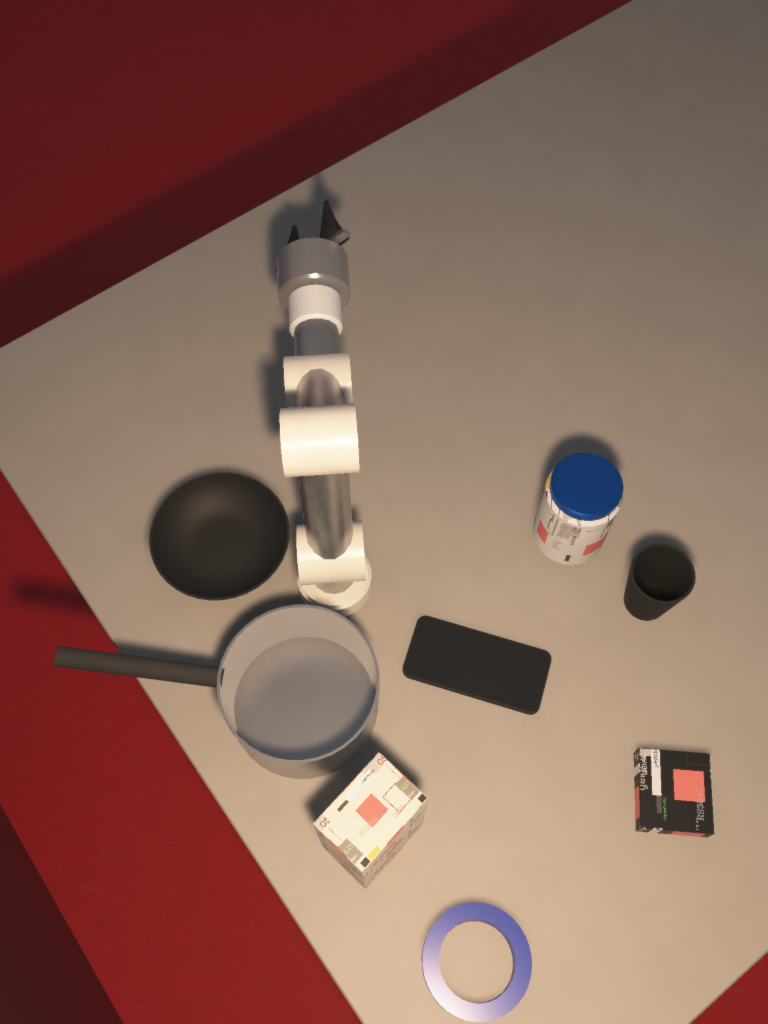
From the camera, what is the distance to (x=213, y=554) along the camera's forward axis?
1210 millimetres

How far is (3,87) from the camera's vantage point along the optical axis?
2.61 metres

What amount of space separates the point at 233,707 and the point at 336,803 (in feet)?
0.78

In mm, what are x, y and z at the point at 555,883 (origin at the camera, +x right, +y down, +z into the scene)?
(179, 388, 1051)

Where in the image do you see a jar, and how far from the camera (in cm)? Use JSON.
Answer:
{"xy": [577, 508], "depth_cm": 109.1}

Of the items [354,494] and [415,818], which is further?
[354,494]

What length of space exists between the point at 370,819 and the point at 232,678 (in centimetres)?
26.0

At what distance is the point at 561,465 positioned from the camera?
1.11m

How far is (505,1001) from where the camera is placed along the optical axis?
38.62 inches

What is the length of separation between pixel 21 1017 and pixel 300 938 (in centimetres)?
58.4

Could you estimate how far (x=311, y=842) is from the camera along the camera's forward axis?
106.9 cm

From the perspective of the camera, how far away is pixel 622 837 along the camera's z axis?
1.07m

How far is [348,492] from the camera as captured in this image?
3.357 feet

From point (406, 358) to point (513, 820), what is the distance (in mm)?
604

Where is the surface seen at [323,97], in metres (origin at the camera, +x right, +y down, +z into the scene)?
(-0.156, -1.068, 2.591)

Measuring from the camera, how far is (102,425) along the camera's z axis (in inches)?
50.92

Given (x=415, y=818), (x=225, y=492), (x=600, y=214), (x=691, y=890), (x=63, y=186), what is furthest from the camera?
(x=63, y=186)

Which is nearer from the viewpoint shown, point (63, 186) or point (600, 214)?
point (600, 214)
